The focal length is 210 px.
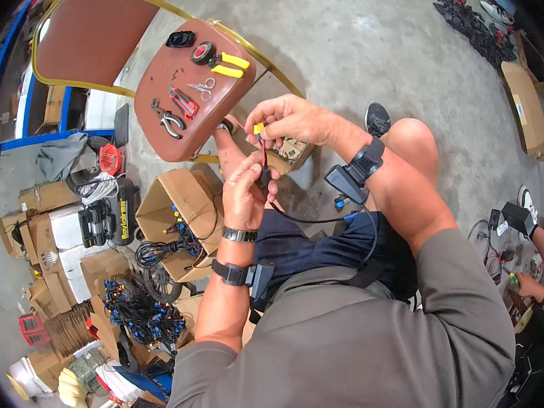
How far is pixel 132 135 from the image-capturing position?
1.209m

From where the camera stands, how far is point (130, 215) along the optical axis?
1213 millimetres

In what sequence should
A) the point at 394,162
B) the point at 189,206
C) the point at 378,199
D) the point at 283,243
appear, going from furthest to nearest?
1. the point at 189,206
2. the point at 283,243
3. the point at 378,199
4. the point at 394,162

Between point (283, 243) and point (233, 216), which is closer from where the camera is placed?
point (233, 216)

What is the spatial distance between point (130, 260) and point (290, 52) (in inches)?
73.08

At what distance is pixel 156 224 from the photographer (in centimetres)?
95.9

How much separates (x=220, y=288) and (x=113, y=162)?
1.448m

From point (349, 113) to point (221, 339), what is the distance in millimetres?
818

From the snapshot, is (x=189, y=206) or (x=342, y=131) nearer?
(x=342, y=131)

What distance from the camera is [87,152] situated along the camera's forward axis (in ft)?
3.709

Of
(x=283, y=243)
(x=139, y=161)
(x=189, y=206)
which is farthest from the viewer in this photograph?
(x=139, y=161)

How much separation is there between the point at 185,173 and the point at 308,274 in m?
0.682

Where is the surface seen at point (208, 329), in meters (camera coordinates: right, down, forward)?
(-0.110, 0.219, 0.306)

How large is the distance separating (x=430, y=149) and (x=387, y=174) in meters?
0.118

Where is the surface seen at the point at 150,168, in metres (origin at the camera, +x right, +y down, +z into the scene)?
(-0.821, -0.245, 1.227)

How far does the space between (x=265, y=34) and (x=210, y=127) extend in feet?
2.168

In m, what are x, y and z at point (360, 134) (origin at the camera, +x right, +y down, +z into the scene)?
(0.124, -0.097, 0.262)

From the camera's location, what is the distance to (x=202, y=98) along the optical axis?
0.434m

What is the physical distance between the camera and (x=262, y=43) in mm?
753

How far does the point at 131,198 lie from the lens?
1.182 metres

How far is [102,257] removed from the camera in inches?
49.91

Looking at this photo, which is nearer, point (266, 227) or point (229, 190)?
point (229, 190)

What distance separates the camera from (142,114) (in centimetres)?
53.4
